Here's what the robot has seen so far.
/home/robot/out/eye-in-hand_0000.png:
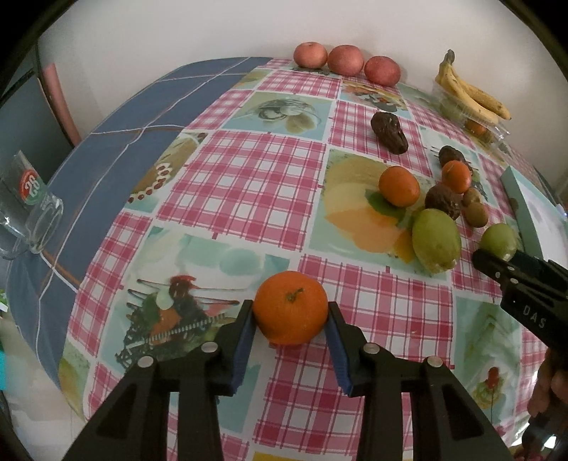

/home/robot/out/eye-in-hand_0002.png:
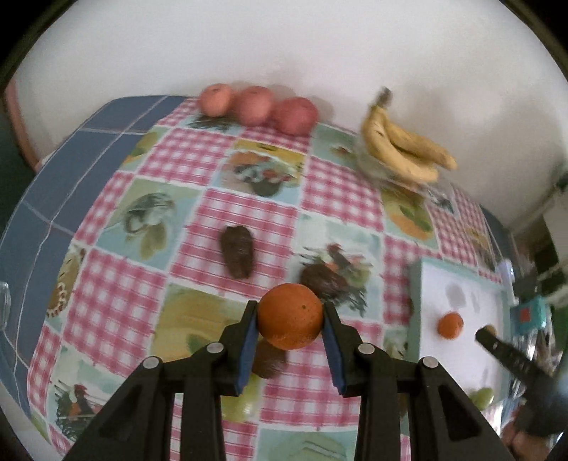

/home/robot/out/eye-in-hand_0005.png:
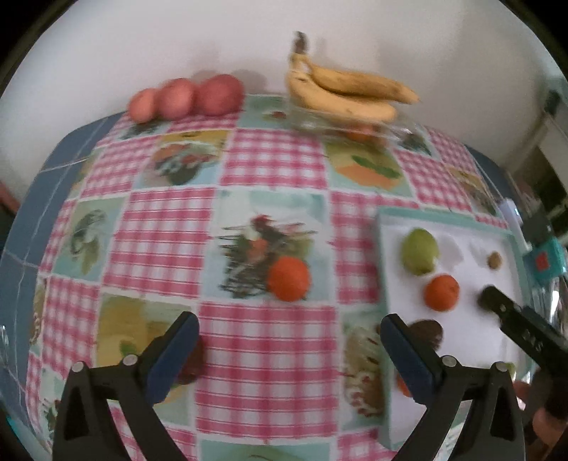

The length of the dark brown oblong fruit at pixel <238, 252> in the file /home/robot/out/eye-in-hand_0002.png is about 0.054 metres.
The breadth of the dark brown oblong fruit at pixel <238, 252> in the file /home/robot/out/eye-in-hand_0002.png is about 0.034 metres.
